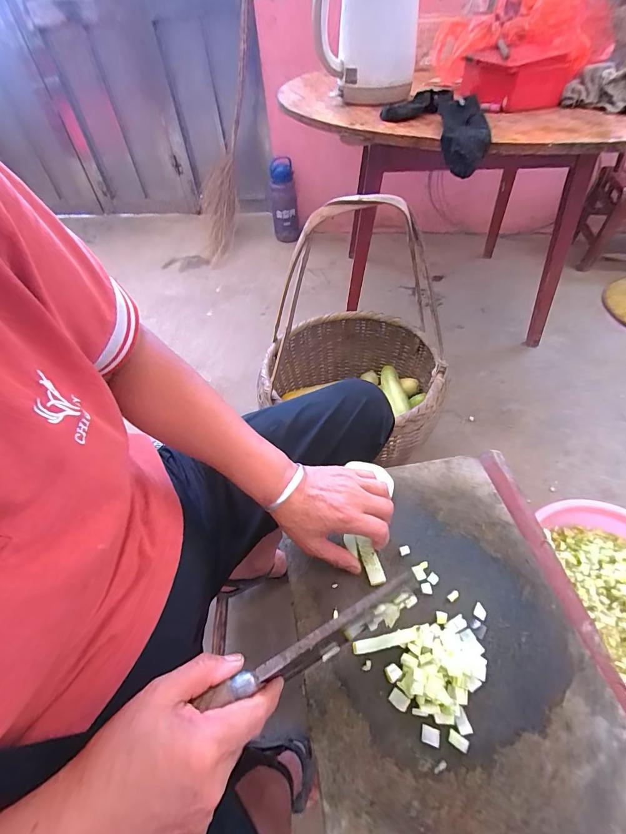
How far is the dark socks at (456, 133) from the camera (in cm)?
70.1
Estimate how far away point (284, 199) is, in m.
1.556
